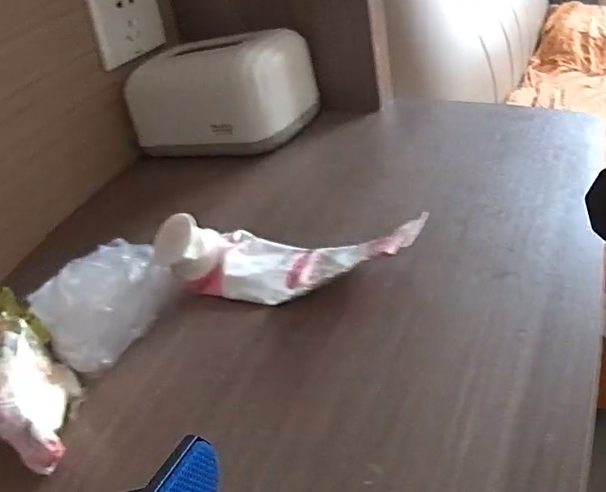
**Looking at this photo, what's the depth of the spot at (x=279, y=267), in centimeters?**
28.6 cm.

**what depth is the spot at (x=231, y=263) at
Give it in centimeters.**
28.8 cm.

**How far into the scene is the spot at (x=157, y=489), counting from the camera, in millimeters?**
88 mm.

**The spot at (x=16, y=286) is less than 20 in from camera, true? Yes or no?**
Yes.

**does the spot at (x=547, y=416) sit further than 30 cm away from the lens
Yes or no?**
No.

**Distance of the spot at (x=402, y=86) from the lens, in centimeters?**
68.3 cm.

